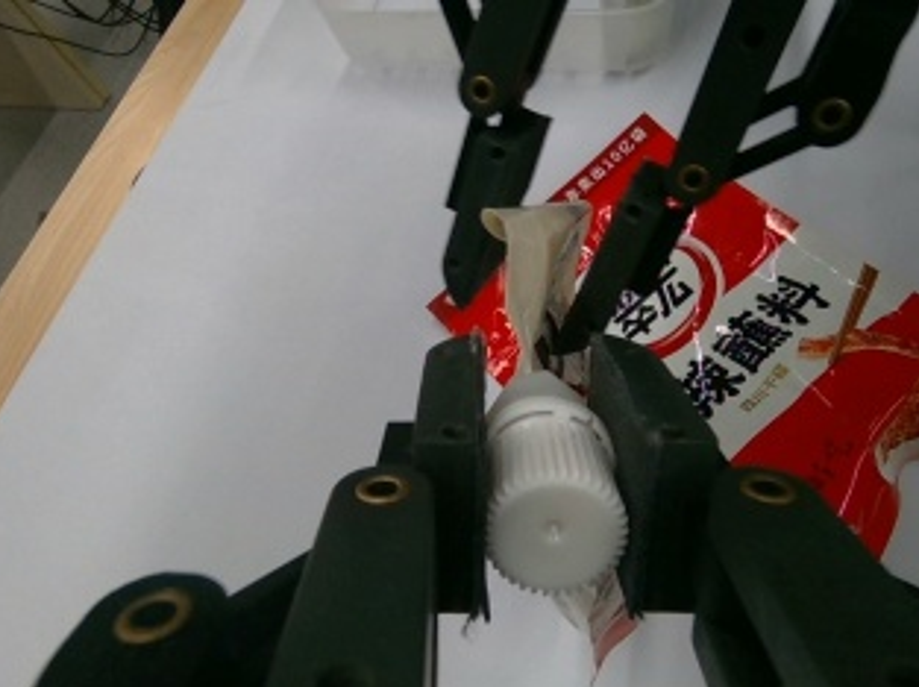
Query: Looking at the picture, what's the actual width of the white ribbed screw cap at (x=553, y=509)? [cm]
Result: Looks like 1.5 cm.
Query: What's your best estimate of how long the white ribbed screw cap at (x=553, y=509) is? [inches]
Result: close to 1.2 in
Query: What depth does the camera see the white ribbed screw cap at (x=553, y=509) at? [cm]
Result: The camera is 8.2 cm from the white ribbed screw cap at (x=553, y=509).
